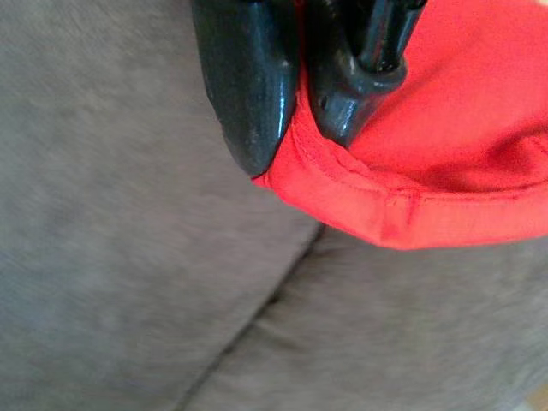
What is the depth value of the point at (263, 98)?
62 mm
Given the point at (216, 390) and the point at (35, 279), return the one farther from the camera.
The point at (216, 390)
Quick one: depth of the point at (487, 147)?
111 mm
